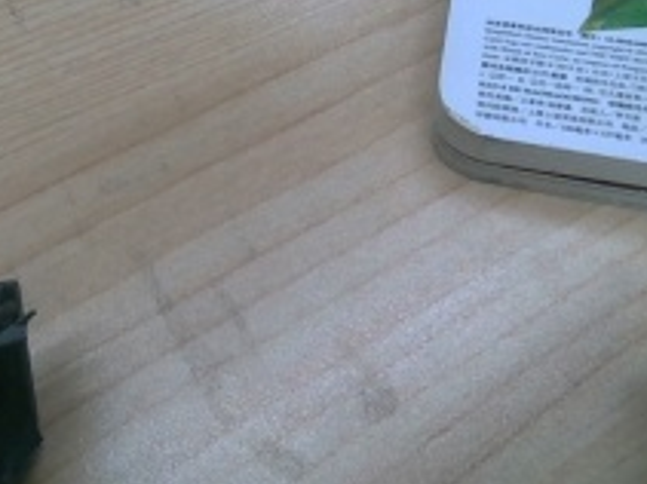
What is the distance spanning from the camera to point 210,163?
0.385 ft

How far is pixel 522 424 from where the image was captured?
99 mm

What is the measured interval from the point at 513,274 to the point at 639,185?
0.025 metres

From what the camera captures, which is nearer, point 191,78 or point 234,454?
point 234,454

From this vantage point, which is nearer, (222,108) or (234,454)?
(234,454)

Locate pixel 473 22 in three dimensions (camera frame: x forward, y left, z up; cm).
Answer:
(12.0, -2.6, 3.8)

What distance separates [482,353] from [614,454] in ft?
0.076

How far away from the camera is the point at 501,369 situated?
0.102 m

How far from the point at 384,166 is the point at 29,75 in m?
0.070

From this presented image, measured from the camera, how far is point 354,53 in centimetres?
13.1

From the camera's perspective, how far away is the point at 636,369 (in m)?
0.103

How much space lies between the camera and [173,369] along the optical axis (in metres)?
0.100

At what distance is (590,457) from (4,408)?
7.9cm

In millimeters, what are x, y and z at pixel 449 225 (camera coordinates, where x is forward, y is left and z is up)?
(114, -21, 3)

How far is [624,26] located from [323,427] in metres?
0.086

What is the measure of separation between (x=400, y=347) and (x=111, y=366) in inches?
1.74

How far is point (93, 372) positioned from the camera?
99 mm

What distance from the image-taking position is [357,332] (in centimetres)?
10.4

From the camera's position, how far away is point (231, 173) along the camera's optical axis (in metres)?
0.117

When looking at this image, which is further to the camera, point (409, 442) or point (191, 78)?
point (191, 78)

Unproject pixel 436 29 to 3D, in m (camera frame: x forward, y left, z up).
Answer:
(0.135, -0.022, 0.042)
